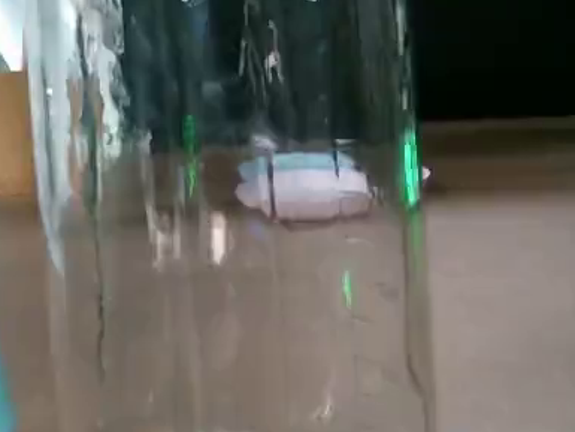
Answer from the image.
How distant is the point at (250, 65) from the point at (6, 287) (cm)? Return JSON.
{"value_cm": 25.9}
Tell me the distance between the camera and the point at (250, 65). Answer in cm. Return JSON.
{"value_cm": 17.0}
How far is the point at (483, 121) from me, looking through this camera (cm)? Return JSON.
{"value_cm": 123.7}
The point at (6, 287) — depth (cm)? Return JSON.
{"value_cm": 35.4}
please estimate depth for the point at (338, 111)
Answer in cm. Return JSON.
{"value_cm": 20.8}
Estimate how far from the lens the point at (302, 163) is. Answer in cm. Return JSON.
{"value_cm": 19.6}
For this image, determine the depth of the point at (272, 242). Answer in cm. Return JSON.
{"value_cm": 18.1}
the depth at the point at (172, 180) (cm)? Return JSON.
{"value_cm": 16.8}
